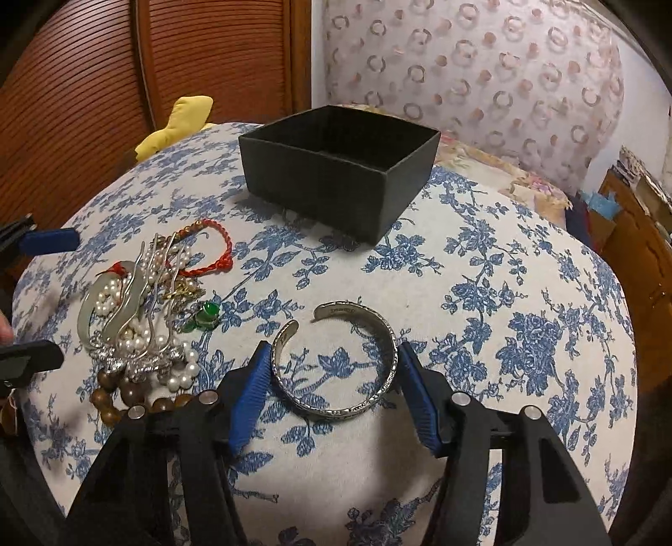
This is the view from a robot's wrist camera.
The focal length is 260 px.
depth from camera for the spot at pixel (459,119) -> Estimated at 1439mm.
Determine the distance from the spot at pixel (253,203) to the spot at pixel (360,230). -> Approximately 100mm.
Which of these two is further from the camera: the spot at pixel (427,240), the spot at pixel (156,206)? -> The spot at pixel (156,206) is deeper.
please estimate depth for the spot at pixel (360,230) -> The depth is 168mm.
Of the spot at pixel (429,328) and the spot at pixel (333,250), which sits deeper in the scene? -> The spot at pixel (333,250) is the more distant one.
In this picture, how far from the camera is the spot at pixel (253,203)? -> Around 206mm.
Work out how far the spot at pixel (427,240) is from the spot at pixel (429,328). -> I'd say 75mm.
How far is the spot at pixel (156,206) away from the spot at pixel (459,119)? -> Somewhere around 1981mm.
